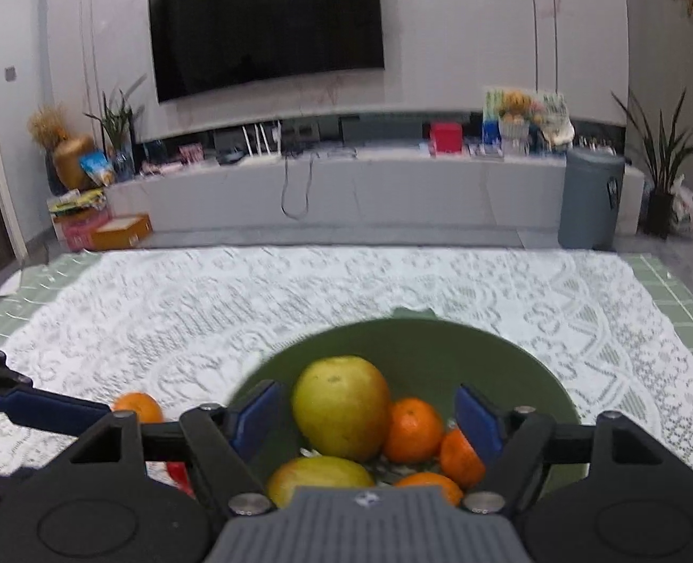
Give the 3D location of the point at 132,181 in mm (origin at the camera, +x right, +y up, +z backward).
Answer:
(-1190, 560, -1946)

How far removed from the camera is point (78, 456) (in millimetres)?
62

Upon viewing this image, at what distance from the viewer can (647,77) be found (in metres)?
1.34

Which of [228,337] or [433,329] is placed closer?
[433,329]

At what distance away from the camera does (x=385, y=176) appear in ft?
5.47

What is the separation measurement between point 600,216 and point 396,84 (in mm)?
1076

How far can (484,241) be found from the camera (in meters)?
1.56

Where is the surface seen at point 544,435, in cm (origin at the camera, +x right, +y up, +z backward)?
(4.4, -3.5, -7.7)

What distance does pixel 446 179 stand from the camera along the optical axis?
1621mm

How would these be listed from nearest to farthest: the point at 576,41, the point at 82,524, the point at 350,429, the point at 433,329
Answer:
the point at 82,524 → the point at 350,429 → the point at 433,329 → the point at 576,41

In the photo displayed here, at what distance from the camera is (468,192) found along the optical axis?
5.322 ft

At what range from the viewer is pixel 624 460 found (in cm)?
6.4

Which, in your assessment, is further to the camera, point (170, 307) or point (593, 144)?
point (593, 144)

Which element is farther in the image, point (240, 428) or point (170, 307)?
point (170, 307)

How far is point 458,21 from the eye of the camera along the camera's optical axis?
4.863ft

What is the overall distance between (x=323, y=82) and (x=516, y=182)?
100.8cm

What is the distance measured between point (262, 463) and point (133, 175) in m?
2.33

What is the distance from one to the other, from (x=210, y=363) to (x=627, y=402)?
391 millimetres

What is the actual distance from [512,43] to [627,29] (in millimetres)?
634

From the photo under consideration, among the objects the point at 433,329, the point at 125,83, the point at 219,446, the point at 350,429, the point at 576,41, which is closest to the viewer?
the point at 219,446

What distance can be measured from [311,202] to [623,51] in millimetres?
1715

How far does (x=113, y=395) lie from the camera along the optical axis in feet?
1.11

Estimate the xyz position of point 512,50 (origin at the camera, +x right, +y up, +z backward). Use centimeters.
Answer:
(74.1, 106.8, -149.6)
